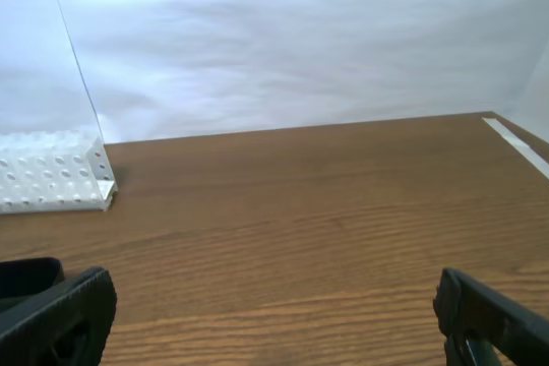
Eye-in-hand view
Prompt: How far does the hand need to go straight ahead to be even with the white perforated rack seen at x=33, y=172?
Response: Projected onto the approach axis, the distance from the fingertips to the white perforated rack seen at x=33, y=172 comes to 26.6 cm.

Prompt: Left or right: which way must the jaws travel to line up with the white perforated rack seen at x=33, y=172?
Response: Relative to my fingers, the white perforated rack seen at x=33, y=172 is on my left.

